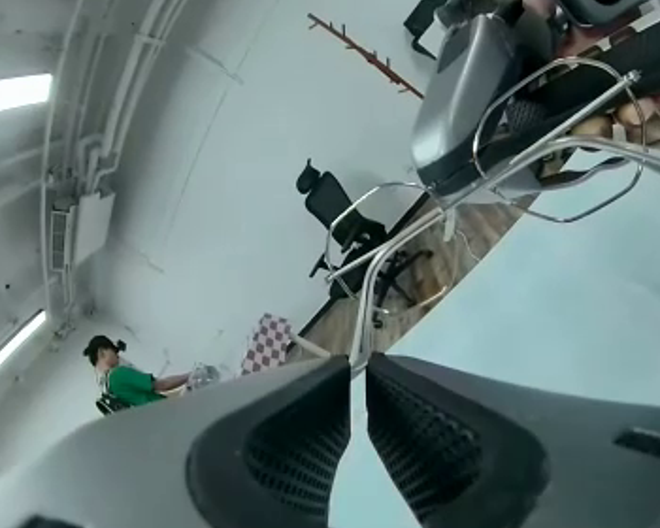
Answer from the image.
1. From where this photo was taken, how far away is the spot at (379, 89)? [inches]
~82.9 inches
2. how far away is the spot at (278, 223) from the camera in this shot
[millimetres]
~2808 millimetres
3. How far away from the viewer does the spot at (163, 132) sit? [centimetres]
~248.4 centimetres
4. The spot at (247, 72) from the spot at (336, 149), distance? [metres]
~1.077 metres
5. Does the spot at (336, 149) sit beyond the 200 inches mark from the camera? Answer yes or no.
no
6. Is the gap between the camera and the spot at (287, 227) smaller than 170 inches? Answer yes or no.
yes
